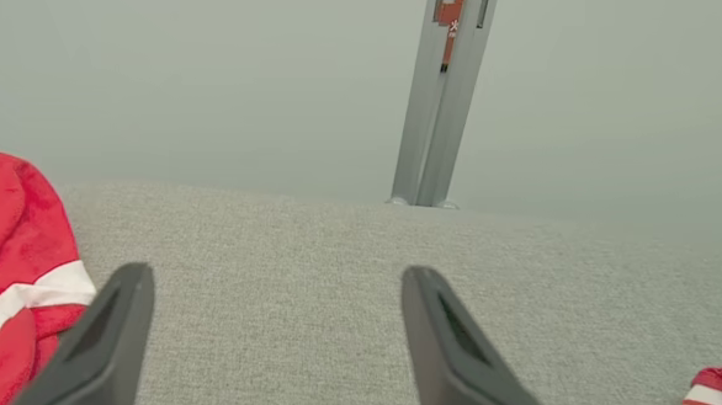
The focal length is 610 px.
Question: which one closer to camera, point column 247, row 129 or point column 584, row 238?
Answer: point column 584, row 238

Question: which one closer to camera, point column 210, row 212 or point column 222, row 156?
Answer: point column 210, row 212

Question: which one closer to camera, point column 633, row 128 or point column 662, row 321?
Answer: point column 662, row 321

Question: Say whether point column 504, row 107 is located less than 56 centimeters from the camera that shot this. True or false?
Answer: false

